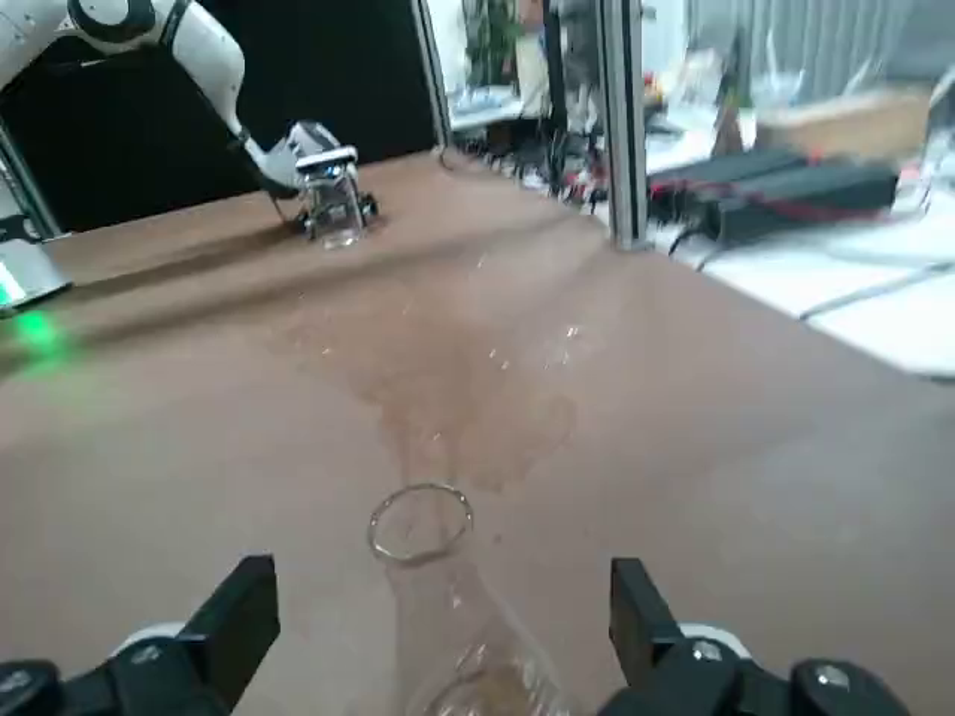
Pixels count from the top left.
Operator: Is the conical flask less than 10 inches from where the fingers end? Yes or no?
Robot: Yes
